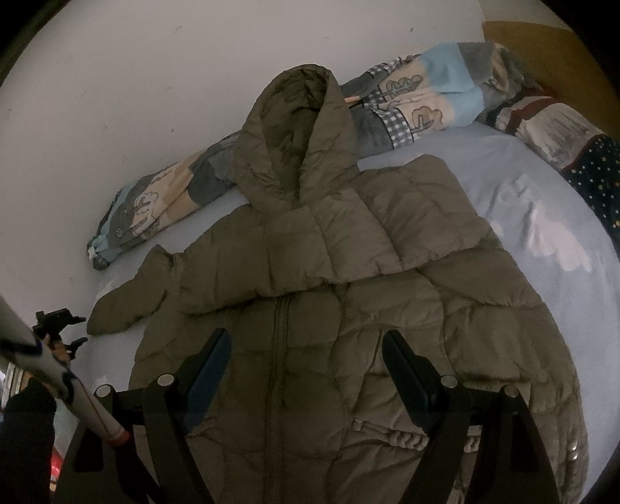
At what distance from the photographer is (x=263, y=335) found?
0.233 metres

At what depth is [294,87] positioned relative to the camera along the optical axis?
398 millimetres

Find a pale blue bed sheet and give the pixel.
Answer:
(522, 186)

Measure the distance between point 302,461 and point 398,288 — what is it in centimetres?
17.4

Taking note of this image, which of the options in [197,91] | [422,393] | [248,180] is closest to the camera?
[422,393]

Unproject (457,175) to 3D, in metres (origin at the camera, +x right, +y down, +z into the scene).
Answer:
(0.280, -0.170, 0.353)

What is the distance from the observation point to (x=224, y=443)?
16.4 centimetres

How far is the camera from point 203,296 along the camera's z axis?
0.820ft

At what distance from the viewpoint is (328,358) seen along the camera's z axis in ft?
0.630

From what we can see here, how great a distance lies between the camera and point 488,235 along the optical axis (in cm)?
20.4

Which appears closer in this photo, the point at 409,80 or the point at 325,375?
the point at 325,375

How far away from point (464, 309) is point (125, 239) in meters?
0.920

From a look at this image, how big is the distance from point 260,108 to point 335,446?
50.1 centimetres

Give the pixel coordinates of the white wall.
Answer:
[135, 78]

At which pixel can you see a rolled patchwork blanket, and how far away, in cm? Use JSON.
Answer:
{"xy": [407, 104], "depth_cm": 42.6}

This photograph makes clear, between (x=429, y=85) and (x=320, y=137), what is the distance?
0.349 m

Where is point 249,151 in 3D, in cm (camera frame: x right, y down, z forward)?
(-10.7, -22.0, 40.8)

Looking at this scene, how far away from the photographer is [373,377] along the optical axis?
0.549 feet

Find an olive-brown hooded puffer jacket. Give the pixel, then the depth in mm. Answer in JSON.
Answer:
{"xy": [329, 279], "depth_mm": 242}

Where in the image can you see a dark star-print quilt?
(593,174)

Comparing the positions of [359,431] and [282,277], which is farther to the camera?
[282,277]

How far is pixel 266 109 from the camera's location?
384 mm
